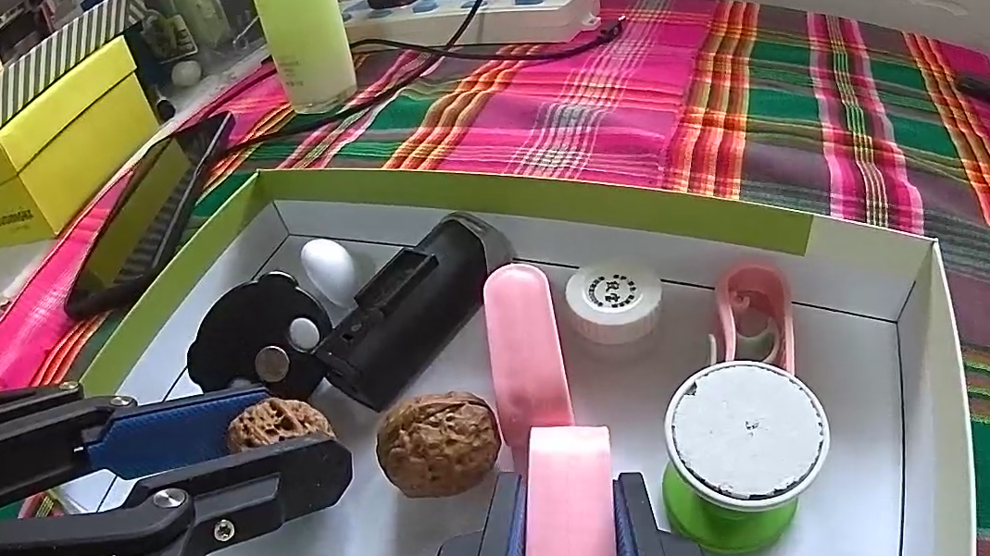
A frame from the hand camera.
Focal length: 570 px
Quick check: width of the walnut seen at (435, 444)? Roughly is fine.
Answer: Probably around 3 cm.
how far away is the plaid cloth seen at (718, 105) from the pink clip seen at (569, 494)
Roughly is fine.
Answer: They're about 22 cm apart.
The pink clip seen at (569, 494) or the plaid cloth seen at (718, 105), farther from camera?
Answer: The plaid cloth, I'd say.
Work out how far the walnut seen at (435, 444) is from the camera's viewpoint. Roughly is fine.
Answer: I'd estimate 13 cm.
